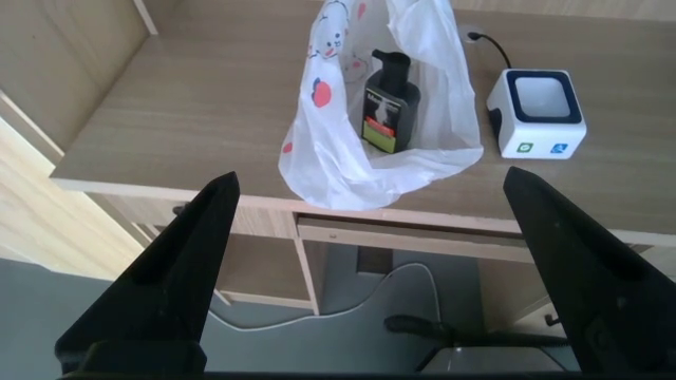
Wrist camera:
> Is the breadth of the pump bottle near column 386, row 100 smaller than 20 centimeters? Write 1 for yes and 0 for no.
1
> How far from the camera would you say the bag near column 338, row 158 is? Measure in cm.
36.6 centimeters
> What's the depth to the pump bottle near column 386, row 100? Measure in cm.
41.7 centimeters
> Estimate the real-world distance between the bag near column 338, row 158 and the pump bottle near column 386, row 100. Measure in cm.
10.7 centimeters
